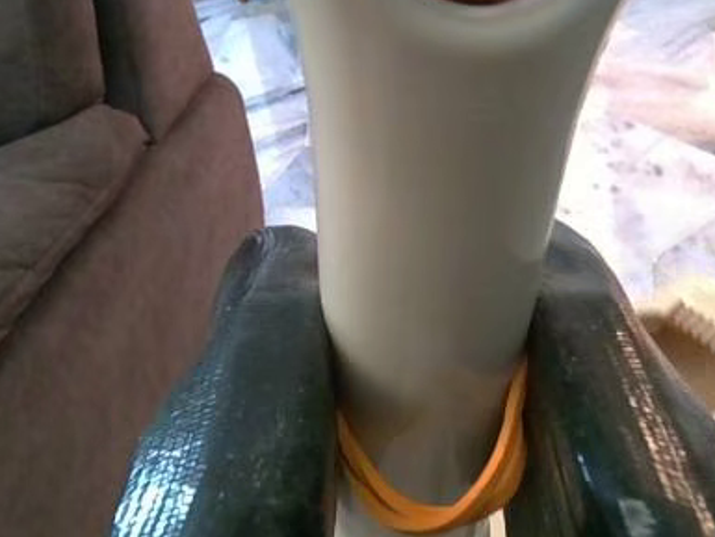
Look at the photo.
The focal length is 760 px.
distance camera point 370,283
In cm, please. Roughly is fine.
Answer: 6
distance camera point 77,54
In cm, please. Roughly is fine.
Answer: 82
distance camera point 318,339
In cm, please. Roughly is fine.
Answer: 7
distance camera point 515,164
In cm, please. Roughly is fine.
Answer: 6
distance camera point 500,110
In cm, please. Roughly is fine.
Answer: 6
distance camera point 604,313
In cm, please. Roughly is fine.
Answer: 7
